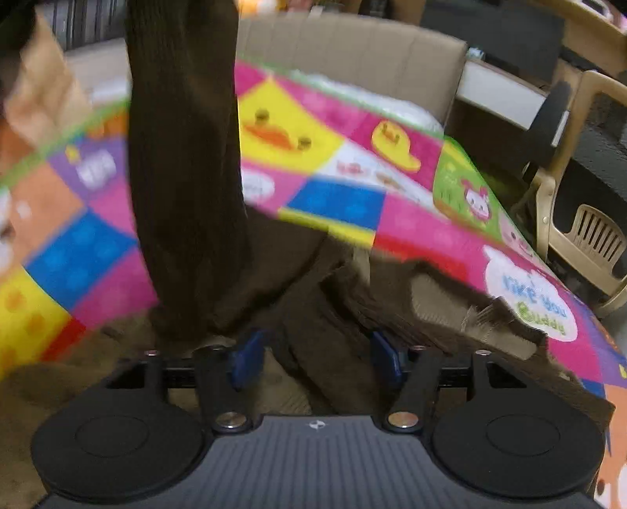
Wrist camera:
the glossy printed play mat located at (333, 204) depth (from camera): 11.8 in.
the spot at pixel (358, 98) camera depth: 33.6 in.
depth reading for the spot at pixel (410, 298): 7.8 in.
more distant of the spot at pixel (250, 112) / the spot at pixel (378, 34): The spot at pixel (378, 34).
the spot at pixel (440, 74) camera distance: 32.4 in.
direct distance the spot at pixel (440, 74)–the glossy printed play mat located at (333, 204): 36.1 in.
